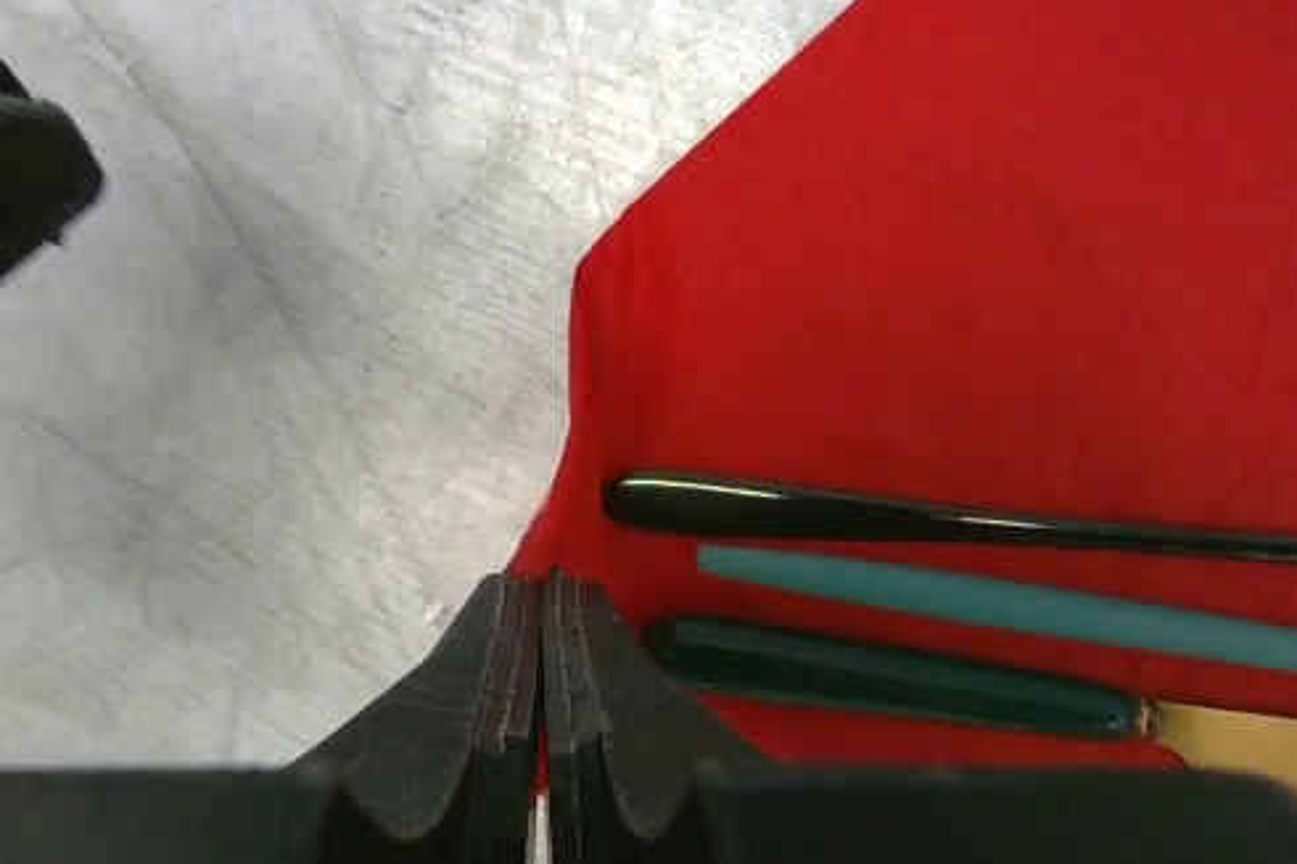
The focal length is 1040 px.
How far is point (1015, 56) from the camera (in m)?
0.167
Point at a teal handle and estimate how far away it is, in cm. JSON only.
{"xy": [727, 656], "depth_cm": 18.1}
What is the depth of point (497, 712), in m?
0.092
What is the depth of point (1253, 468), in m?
0.165
